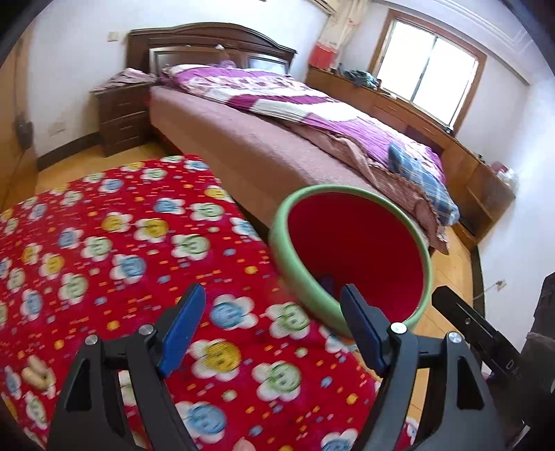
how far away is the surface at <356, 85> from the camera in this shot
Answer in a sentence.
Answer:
Measured from the camera, the surface at <356, 85> is 226.8 centimetres away.
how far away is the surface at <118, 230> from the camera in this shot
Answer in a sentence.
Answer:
Measured from the camera, the surface at <118, 230> is 20.3 centimetres away.
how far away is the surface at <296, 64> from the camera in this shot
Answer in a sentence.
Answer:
Measured from the camera, the surface at <296, 64> is 237.6 centimetres away.
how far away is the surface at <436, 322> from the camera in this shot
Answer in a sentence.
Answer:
Measured from the camera, the surface at <436, 322> is 83.6 centimetres away.
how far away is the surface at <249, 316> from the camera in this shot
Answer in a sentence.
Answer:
Measured from the camera, the surface at <249, 316> is 17.5 centimetres away.
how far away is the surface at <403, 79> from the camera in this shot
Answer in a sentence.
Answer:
Measured from the camera, the surface at <403, 79> is 215.6 centimetres away.
